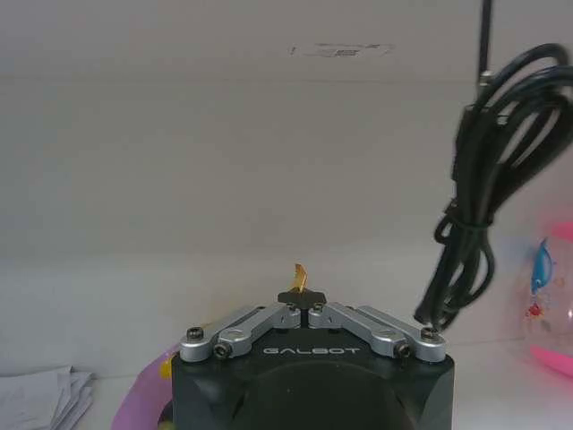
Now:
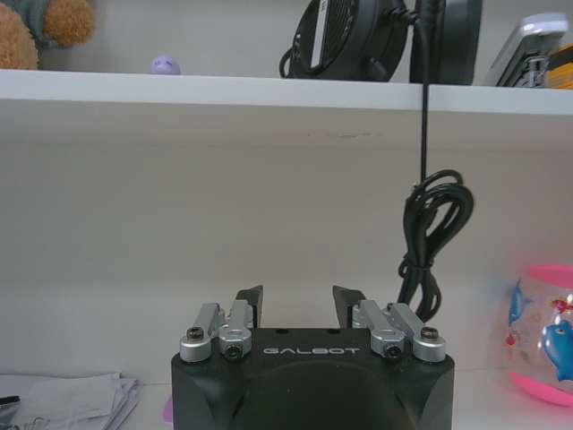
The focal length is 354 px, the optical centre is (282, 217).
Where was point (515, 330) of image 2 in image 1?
[539, 297]
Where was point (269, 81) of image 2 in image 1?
out of view
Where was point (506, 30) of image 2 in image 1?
out of view
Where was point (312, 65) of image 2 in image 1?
out of view
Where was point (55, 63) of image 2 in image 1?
out of view
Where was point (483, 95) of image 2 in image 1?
out of view
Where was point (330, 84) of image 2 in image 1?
out of view
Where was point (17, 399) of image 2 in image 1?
out of view
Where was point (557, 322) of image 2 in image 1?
out of view
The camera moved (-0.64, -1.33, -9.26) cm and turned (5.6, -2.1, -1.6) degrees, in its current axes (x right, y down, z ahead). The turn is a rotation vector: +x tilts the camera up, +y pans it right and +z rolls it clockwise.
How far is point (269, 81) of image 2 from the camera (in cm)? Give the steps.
Same point in image 1: out of view, so can't triangulate
Depth ≈ 23.4 cm
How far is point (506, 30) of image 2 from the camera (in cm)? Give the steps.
Same point in image 1: out of view, so can't triangulate
Depth ≈ 48.7 cm
